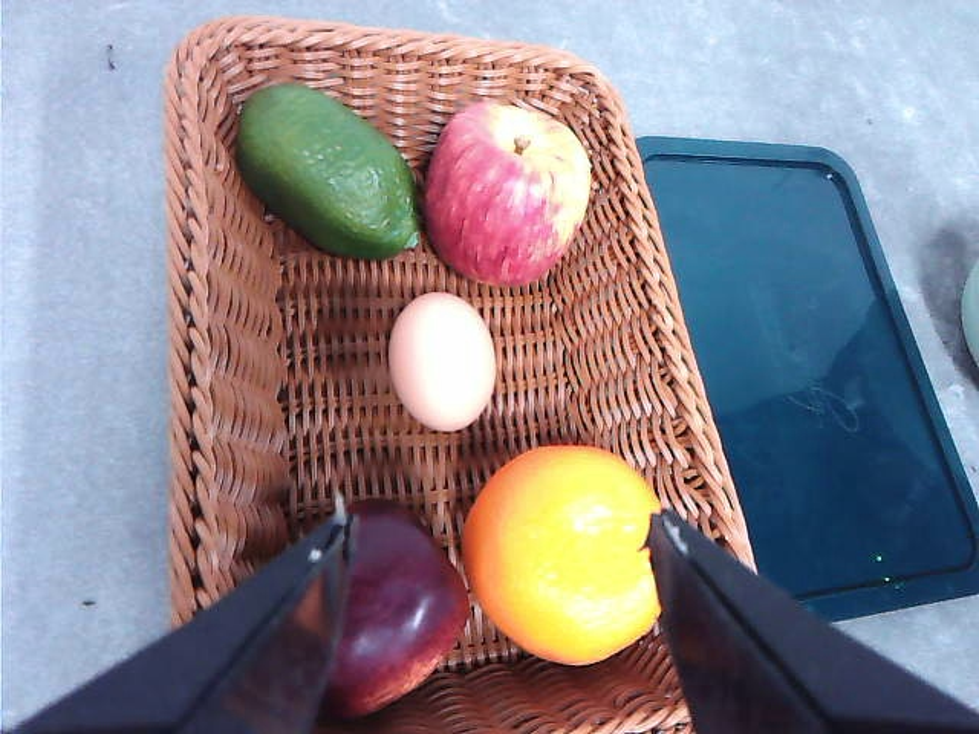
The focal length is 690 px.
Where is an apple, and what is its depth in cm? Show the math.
Location: (505, 190)
Opposite edges: (468, 275), (541, 112)
Span in pixels = √((541 − 468)² + (275 − 112)²) = 179 px
True span ≈ 7.7 cm
Distance = focal length × true span ÷ span in pixels = 690 × 7.7 ÷ 179 = 29.7 cm
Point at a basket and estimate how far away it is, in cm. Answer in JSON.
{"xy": [231, 384], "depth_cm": 24.9}
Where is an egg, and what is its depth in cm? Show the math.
Location: (441, 363)
Opposite edges: (442, 292), (442, 431)
Span in pixels = 431 − 292 = 139 px
True span ≈ 5.8 cm
Distance = focal length × true span ÷ span in pixels = 690 × 5.8 ÷ 139 = 28.8 cm
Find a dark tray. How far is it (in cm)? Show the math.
Location: (796, 369)
Opposite edges: (753, 144), (890, 611)
Span in pixels = √((890 − 753)² + (611 − 144)²) = 487 px
True span ≈ 27.2 cm
Distance = focal length × true span ÷ span in pixels = 690 × 27.2 ÷ 487 = 38.5 cm
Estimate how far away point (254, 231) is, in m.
0.296
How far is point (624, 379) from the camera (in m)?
0.305
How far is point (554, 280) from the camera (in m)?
0.346
